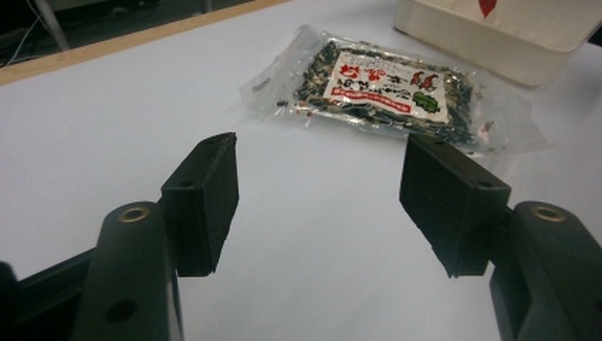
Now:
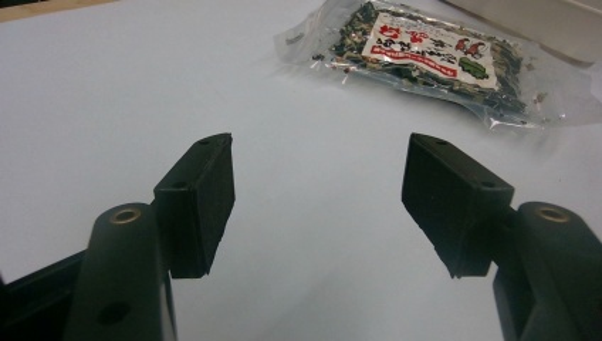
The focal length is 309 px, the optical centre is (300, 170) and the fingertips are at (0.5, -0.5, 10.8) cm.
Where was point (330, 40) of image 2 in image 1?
[293, 85]
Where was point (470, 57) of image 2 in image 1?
[424, 91]
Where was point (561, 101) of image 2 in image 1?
[505, 129]
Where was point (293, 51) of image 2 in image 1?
[259, 98]
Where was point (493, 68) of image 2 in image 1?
[445, 101]
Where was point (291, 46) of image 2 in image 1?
[258, 92]
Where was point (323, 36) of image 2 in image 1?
[287, 81]
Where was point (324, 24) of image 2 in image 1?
[288, 69]
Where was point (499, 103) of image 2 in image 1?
[448, 136]
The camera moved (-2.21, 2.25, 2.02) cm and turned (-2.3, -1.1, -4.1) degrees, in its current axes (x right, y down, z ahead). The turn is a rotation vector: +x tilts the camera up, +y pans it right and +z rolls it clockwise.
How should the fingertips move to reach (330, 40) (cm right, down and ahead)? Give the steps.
In image 1: (293, 85)
Lens distortion: small
Without the rotation = (293, 85) rotated by (2.3, 1.1, 4.1) degrees = (305, 71)
Parallax in y = 71 - 40 = 31 px
Pixels from centre = 71 - 170 = -99 px
Depth = (focal length · move down - pixels from centre · move ahead) / parallax = (309 · 2.25 - (-99) · 2.02) / 31 = (695.25 - (-199.98)) / 31 = 895.23 / 31 = 28.9 cm
Right of the camera ≈ 2.7 cm
Down from the camera ≈ -12.3 cm
Offset = (right, down, depth) - fingertips = (2.7, -12.3, 28.9) - (0.5, -0.5, 10.8) = (2.2, -11.8, 18.1) cm
Between the fingers? no
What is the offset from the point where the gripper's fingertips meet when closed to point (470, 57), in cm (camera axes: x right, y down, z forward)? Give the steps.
In image 1: (424, 91)
Lens distortion: small
Without the rotation = (424, 91) rotated by (2.3, 1.1, 4.1) degrees = (438, 86)
Parallax in x = 438 - 470 = -32 px
Pixels from centre = 438 - 300 = 138 px
Depth = (focal length · move right - pixels from centre · move ahead) / parallax = (309 · (-2.21) - 138 · 2.02) / (-32) = (-682.89 - 278.76) / (-32) = -961.65 / (-32) = 30.1 cm
Right of the camera ≈ 16.7 cm
Down from the camera ≈ -11.1 cm
Offset = (right, down, depth) - fingertips = (16.7, -11.1, 30.1) - (0.5, -0.5, 10.8) = (16.2, -10.6, 19.3) cm
Between the fingers? no
